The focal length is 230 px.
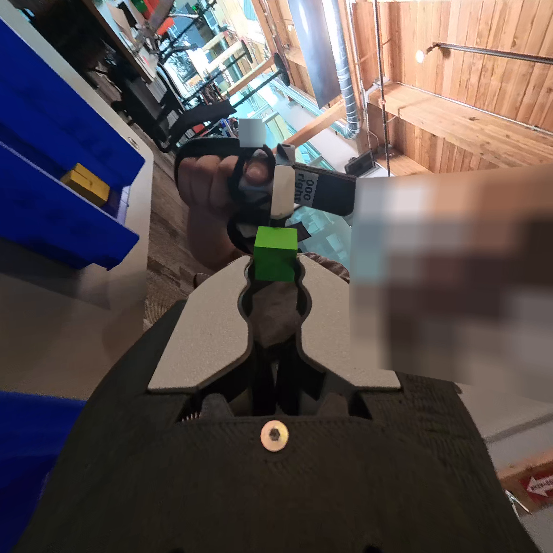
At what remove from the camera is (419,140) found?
12.155ft

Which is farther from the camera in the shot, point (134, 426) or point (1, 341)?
point (1, 341)

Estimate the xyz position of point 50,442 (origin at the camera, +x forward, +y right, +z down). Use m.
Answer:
(0.149, -0.145, 0.107)

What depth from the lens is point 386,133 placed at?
11.924ft

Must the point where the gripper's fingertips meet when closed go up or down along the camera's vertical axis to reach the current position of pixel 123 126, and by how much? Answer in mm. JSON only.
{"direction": "up", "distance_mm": 405}

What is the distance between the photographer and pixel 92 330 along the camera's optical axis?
274mm

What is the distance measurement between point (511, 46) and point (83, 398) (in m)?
3.704

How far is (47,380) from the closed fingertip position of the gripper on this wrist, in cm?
24.6

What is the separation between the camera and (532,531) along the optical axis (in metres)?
1.575

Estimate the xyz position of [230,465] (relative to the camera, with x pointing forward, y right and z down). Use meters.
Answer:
(0.045, -0.009, 0.037)

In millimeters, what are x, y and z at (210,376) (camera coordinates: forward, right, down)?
(65, -18, 28)

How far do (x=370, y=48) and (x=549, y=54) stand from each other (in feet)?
7.531

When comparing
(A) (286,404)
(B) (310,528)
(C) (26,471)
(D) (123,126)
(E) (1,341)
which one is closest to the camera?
(B) (310,528)

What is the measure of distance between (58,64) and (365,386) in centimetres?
84.6

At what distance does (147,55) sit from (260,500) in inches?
95.75

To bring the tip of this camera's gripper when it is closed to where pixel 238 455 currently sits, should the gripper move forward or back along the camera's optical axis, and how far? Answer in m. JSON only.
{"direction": "back", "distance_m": 0.097}

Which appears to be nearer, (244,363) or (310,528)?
(310,528)

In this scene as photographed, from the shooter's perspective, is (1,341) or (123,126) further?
(123,126)

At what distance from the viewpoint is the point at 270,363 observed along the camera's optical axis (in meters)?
0.401

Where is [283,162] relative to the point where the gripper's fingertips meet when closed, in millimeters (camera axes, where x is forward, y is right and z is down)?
(46, 7, -83)

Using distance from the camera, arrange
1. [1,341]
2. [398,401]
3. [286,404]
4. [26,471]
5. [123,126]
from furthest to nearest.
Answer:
[123,126] → [286,404] → [1,341] → [26,471] → [398,401]

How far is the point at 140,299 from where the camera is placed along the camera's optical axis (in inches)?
14.33

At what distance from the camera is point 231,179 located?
204 millimetres

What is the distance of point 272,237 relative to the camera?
14.0 centimetres

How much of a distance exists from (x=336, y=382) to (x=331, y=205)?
24.4 centimetres

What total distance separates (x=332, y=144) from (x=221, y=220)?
18.119ft

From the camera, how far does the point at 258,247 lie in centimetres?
13.1
